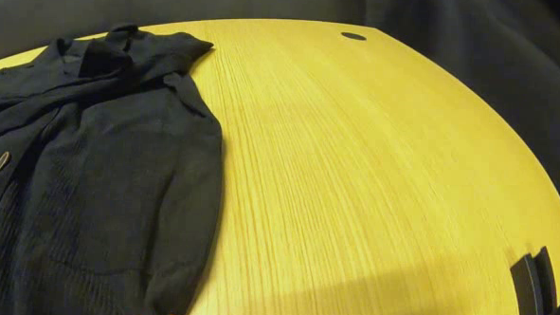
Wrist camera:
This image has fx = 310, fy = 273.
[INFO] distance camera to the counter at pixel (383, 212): 231 millimetres
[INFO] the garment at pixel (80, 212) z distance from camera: 171 millimetres
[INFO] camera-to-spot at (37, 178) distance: 187 millimetres
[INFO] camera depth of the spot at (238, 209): 208 millimetres
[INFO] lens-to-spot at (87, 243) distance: 153 millimetres
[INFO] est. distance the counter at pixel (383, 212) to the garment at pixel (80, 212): 220 millimetres
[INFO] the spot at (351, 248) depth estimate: 195 millimetres
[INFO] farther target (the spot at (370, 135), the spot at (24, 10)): the spot at (24, 10)
